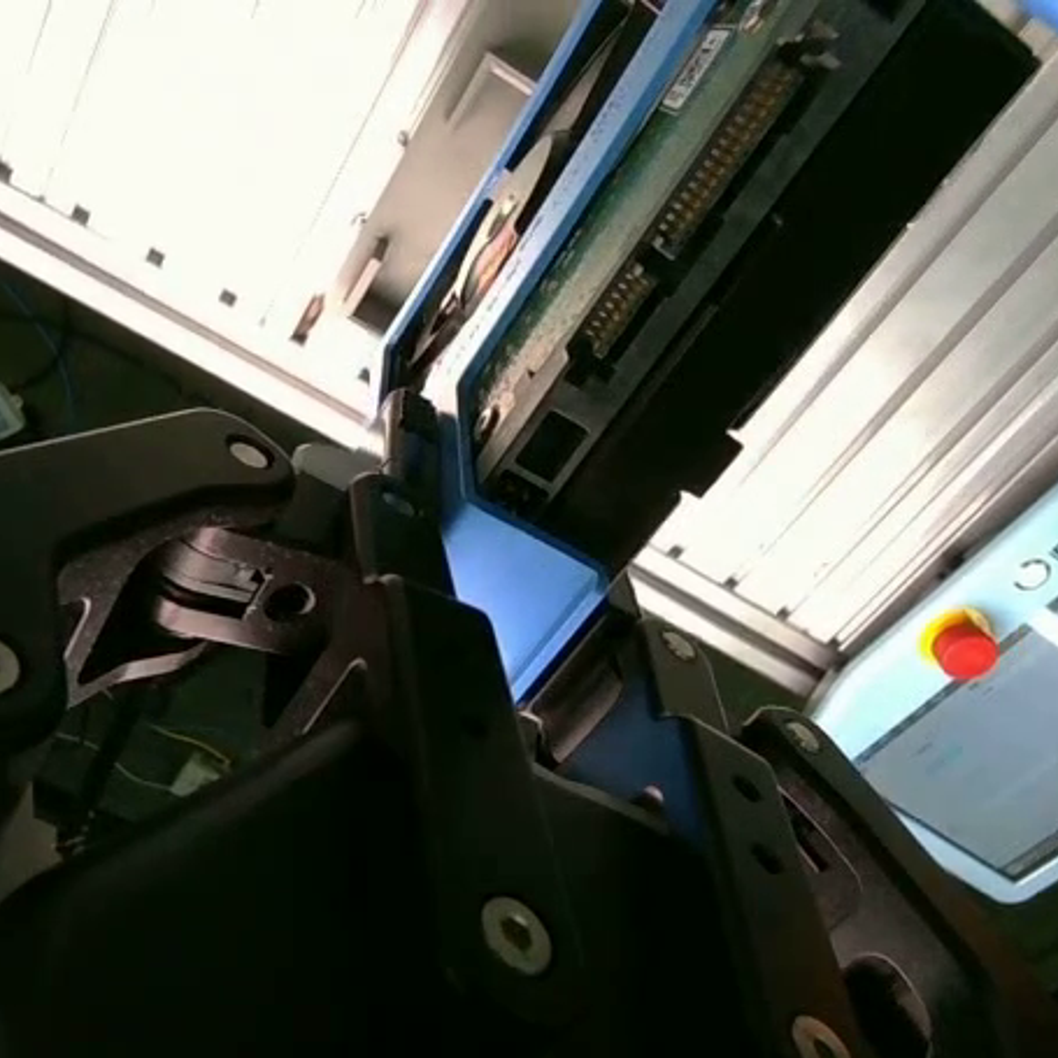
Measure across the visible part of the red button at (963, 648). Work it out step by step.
Physical size ≈ 3.1 cm
Edge pixels: (948, 625), (982, 675)
Size in pixels = √((982 - 948)² + (675 - 625)²) = 60 px
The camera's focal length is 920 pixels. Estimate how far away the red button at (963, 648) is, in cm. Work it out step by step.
Distance = focal length × physical size / size in pixels = 920 × 3.1 / 60 = 47.5 cm
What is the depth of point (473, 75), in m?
0.40
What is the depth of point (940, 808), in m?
0.56
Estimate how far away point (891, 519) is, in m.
0.50
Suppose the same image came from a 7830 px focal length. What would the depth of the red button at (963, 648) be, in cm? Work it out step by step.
Distance = focal length × physical size / size in pixels = 7830 × 3.1 / 60 = 404.6 cm
